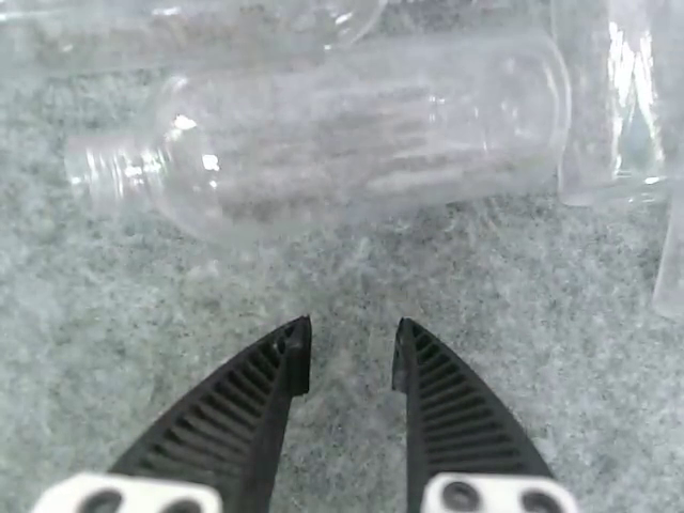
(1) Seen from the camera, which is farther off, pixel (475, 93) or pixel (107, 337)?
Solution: In terms of distance to the camera, between pixel (475, 93) and pixel (107, 337) the larger belongs to pixel (475, 93).
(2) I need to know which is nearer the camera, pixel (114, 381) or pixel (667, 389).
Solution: Of pixel (114, 381) and pixel (667, 389), the camera is closer to pixel (114, 381).
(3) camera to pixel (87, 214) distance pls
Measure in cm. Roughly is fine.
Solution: The distance between the lens and pixel (87, 214) is 13 centimeters.
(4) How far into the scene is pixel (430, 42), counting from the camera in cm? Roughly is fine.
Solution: The range from the camera to pixel (430, 42) is 15 centimeters.
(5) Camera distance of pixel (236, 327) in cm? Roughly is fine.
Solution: Pixel (236, 327) has a depth from the camera of 13 centimeters.
